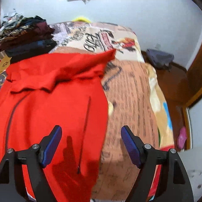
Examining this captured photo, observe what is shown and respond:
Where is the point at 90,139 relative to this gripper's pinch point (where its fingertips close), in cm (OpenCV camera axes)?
(-0.3, 2.1, 1.3)

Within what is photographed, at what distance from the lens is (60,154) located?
12.3cm

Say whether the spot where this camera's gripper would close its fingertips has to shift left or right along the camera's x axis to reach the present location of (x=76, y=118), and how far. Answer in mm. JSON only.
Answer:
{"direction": "left", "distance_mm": 30}

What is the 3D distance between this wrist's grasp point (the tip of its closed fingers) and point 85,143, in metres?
0.03

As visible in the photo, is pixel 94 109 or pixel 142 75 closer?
pixel 94 109

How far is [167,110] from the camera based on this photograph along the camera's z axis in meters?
0.26

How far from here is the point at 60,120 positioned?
15.6 centimetres

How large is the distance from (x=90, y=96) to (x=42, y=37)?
0.39m

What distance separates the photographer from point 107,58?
296mm

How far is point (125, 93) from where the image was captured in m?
0.21

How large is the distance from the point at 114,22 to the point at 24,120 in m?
1.50

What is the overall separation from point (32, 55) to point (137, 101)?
0.48 m

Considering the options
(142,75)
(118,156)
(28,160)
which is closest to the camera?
(28,160)

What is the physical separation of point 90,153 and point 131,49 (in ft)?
1.86

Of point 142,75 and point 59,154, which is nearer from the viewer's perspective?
point 59,154

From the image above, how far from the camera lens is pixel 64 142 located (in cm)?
13.4

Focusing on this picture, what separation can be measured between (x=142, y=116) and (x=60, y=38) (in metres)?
0.66

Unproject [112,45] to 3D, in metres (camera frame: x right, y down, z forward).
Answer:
(0.075, -0.325, 0.489)

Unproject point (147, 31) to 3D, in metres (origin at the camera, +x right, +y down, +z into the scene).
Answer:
(0.723, -1.029, 1.038)

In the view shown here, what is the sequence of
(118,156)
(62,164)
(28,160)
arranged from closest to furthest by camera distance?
(28,160) → (62,164) → (118,156)

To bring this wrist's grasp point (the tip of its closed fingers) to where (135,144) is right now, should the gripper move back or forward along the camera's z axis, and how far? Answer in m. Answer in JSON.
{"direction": "back", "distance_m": 0.050}

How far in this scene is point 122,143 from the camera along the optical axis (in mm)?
144

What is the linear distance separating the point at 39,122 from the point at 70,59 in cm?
25.4

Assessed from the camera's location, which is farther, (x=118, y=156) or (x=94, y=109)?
(x=94, y=109)

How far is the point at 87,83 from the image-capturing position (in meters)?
0.23

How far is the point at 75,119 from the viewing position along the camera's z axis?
0.16 m

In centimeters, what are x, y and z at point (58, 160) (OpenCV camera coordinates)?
(-6.3, 9.2, 11.7)
